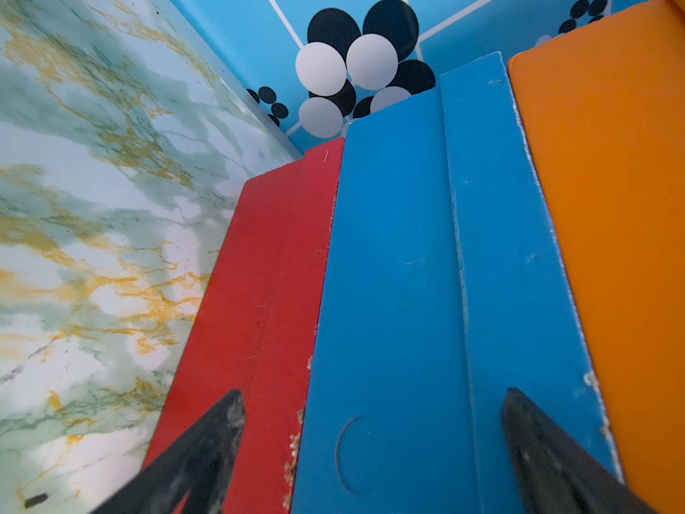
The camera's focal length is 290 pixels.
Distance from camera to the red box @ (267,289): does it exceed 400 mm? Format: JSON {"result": false}
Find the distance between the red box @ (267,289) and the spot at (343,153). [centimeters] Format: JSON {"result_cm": 11.0}
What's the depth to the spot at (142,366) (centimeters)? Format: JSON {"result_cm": 19.9}
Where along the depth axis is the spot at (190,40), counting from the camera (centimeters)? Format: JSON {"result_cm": 26.6}
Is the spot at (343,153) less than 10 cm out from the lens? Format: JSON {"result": false}
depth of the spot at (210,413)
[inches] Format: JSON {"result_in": 3.4}
